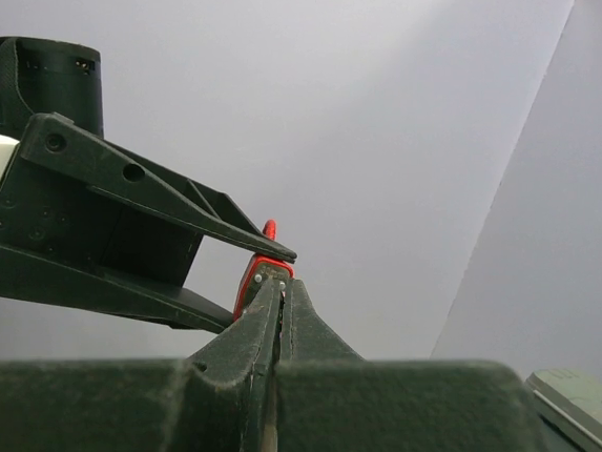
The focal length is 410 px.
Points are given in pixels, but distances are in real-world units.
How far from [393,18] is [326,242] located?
15.09 inches

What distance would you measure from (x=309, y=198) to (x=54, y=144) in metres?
0.546

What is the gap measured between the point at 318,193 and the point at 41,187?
0.550 meters

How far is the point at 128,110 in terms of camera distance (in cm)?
56.8

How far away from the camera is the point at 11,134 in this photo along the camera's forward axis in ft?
0.777

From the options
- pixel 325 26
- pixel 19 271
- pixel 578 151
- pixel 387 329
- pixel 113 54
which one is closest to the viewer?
pixel 19 271

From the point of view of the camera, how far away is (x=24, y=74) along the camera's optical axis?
0.233 meters

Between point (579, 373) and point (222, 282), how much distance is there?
1.780 feet

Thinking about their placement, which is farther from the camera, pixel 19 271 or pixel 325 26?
pixel 325 26

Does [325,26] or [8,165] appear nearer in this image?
[8,165]

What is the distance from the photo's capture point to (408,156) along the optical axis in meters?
0.750

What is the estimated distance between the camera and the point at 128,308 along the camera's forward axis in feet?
0.591

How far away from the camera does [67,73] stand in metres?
0.243

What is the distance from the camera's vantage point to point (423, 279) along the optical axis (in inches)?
34.44

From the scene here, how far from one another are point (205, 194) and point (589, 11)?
2.726ft

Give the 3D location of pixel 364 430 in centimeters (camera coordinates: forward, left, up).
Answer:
(3.0, -0.5, -1.5)

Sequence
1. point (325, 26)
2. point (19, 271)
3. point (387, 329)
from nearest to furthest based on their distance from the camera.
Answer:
point (19, 271) → point (325, 26) → point (387, 329)

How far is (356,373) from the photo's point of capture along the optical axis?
1.30 inches

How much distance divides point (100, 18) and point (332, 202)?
431mm

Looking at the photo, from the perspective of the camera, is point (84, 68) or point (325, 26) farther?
point (325, 26)

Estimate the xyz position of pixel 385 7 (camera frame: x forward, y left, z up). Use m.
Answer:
(0.644, -0.131, 0.339)

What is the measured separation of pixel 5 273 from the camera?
6.66 inches

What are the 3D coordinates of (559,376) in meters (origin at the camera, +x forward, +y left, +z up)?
(0.520, -0.333, -0.194)
